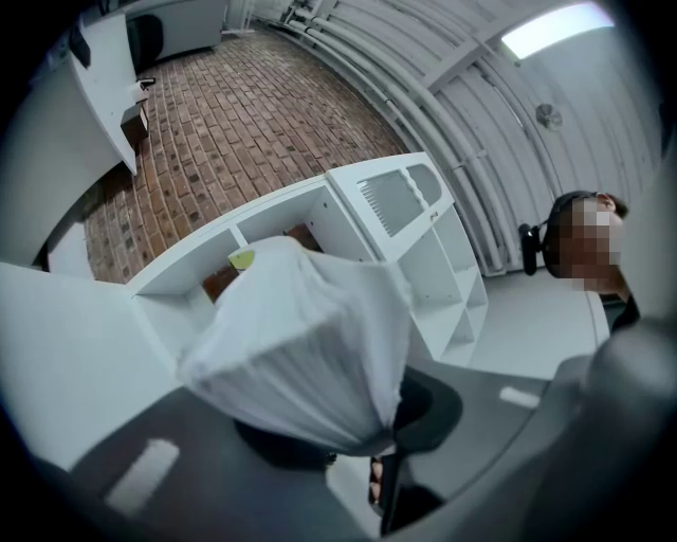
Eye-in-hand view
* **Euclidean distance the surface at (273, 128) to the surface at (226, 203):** 35 centimetres
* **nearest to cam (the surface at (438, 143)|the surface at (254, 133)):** the surface at (254, 133)
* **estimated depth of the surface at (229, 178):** 38 centimetres
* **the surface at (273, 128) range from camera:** 45 centimetres
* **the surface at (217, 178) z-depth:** 36 centimetres
